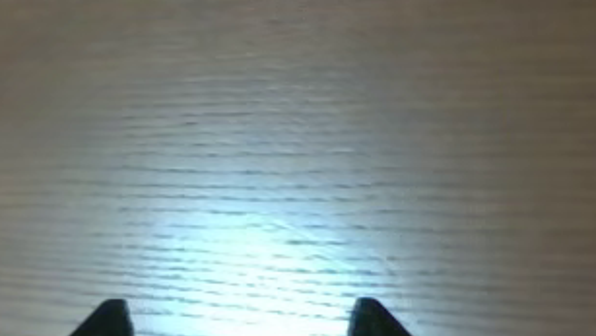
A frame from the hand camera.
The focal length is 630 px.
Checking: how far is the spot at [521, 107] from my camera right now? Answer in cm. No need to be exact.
21 centimeters.
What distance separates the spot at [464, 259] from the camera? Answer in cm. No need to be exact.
23 centimeters.
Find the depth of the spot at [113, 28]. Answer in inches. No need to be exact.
9 inches.
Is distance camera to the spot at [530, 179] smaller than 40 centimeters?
Yes.
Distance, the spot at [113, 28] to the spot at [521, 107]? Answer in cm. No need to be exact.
14 centimeters.
